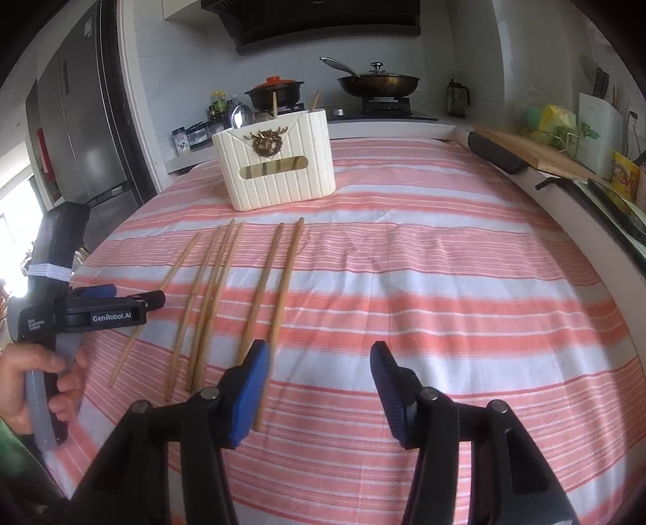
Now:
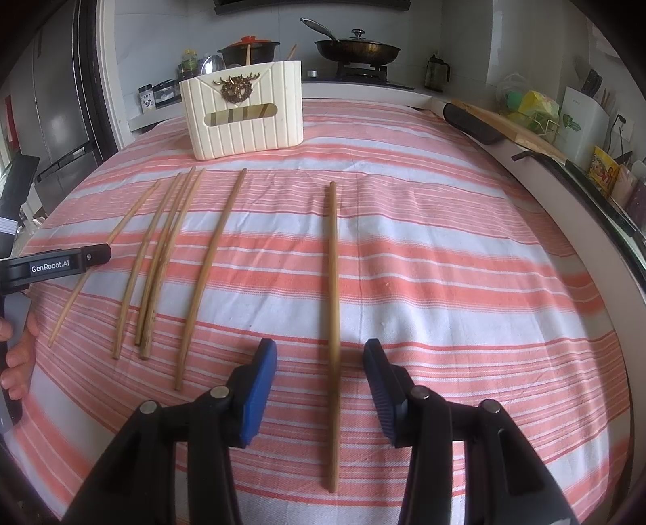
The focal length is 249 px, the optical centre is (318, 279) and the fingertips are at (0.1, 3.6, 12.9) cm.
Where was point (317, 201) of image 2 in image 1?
[351, 257]
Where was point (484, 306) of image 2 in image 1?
[505, 352]
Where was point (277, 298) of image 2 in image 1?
[315, 353]
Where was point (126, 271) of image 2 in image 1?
[176, 322]
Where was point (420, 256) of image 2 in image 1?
[445, 309]
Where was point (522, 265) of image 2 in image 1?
[545, 305]
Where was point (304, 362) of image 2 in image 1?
[337, 410]
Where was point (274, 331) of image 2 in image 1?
[312, 383]
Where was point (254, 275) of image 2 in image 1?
[294, 332]
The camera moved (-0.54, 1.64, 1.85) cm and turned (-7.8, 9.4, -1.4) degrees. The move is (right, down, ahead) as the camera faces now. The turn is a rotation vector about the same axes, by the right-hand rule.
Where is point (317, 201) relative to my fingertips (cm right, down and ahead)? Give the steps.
In image 1: (351, 257)
Lens distortion: too large to triangulate
Depth by eye ~ 21.3 cm
Right of the camera ~ -0.1 cm
Down from the camera ~ -6.9 cm
From the fingertips = (right, down, depth) - fingertips = (-0.1, -6.9, 21.3) - (0.1, 3.6, 12.9) = (-0.2, -10.5, 8.4) cm
Between the fingers? no
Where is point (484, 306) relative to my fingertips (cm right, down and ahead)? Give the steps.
In image 1: (505, 352)
Lens distortion: too large to triangulate
Depth by eye ~ 13.9 cm
Right of the camera ~ 11.1 cm
Down from the camera ~ 1.8 cm
From the fingertips = (right, down, depth) - fingertips = (11.1, 1.8, 13.9) - (0.1, 3.6, 12.9) = (11.0, -1.8, 1.0) cm
Between the fingers? no
